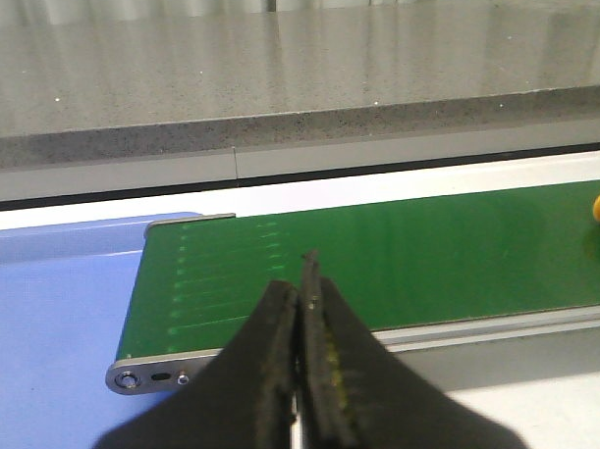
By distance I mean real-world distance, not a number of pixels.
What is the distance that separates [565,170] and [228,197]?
426 millimetres

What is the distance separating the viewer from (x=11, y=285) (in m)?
0.46

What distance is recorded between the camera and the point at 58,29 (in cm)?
98.9

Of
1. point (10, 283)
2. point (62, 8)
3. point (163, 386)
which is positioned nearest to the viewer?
point (163, 386)

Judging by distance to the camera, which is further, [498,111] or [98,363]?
[498,111]

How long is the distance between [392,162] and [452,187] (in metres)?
0.08

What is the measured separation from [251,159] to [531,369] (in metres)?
0.38

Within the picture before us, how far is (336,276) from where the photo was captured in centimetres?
35.8

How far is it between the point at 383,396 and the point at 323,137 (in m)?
0.53

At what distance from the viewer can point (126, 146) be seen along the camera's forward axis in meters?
0.56

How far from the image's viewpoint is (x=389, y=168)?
0.63m

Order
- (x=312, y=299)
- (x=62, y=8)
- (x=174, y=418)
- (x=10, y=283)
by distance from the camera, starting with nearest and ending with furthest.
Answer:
1. (x=174, y=418)
2. (x=312, y=299)
3. (x=10, y=283)
4. (x=62, y=8)

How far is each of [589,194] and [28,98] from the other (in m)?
0.66

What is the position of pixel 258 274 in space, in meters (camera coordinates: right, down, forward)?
(-0.031, 0.038, 0.365)

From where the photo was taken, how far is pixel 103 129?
541 mm

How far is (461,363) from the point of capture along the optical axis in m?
0.38

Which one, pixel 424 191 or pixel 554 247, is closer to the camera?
pixel 554 247

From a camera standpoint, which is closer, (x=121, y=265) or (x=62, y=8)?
(x=121, y=265)

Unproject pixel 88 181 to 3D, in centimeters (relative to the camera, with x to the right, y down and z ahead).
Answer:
(-25.5, -5.2, 58.3)

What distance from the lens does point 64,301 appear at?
44.2 cm

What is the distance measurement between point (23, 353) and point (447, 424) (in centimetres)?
41.7

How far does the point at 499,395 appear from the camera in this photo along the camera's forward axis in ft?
1.17

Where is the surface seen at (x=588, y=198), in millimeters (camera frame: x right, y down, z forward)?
(255, -23, 429)
